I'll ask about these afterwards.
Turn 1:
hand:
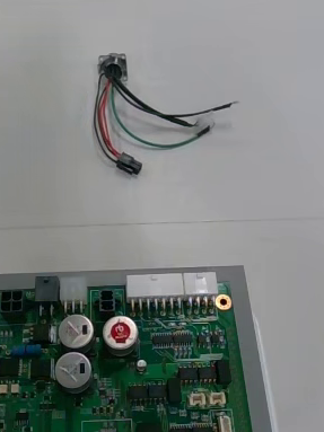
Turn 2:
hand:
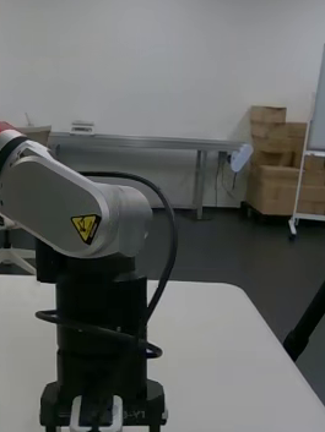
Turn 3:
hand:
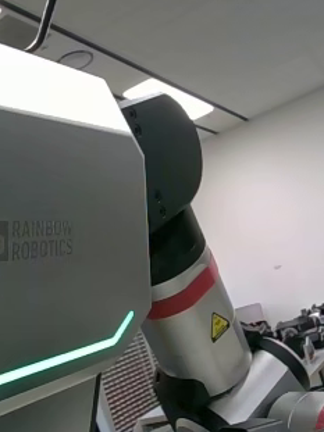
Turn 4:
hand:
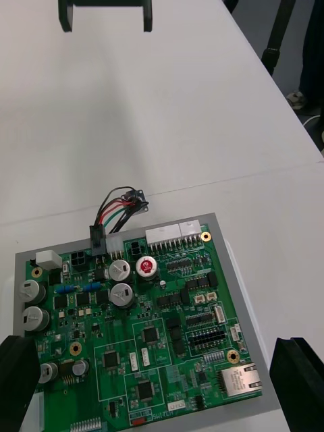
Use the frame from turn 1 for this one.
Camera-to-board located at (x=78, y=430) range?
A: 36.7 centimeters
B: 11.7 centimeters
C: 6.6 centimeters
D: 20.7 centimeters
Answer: D
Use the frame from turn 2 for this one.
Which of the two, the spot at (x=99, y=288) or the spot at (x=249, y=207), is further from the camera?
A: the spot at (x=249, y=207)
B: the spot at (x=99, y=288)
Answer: A
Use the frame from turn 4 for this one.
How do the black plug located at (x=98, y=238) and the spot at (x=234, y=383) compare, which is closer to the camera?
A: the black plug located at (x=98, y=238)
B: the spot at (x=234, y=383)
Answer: B
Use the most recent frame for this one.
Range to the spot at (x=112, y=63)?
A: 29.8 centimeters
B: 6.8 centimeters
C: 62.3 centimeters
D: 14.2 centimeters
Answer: C
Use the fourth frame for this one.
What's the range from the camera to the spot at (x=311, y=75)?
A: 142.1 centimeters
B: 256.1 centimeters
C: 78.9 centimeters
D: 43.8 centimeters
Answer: A
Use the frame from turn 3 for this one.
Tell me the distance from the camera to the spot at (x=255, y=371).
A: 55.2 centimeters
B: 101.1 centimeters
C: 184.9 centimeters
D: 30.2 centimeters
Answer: A
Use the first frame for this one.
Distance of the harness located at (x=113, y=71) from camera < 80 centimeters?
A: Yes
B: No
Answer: A
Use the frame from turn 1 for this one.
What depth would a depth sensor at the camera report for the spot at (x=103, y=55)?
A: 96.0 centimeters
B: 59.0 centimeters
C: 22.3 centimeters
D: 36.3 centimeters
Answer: B
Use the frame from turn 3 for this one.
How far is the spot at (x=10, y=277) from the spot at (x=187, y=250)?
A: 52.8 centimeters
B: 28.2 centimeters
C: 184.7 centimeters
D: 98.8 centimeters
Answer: B
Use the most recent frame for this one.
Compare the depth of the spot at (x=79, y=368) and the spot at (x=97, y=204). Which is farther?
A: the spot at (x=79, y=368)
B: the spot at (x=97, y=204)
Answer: B
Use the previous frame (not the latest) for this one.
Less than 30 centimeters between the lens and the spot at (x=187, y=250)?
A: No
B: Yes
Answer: A
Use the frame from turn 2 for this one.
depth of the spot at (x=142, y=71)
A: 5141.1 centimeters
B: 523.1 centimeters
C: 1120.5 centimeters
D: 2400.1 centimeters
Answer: B
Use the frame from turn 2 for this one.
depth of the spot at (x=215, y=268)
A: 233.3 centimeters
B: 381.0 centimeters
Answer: B
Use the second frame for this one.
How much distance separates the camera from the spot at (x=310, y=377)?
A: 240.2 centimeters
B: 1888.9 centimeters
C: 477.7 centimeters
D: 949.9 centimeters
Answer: A
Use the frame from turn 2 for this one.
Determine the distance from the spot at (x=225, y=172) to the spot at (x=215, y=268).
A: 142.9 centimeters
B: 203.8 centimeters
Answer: B
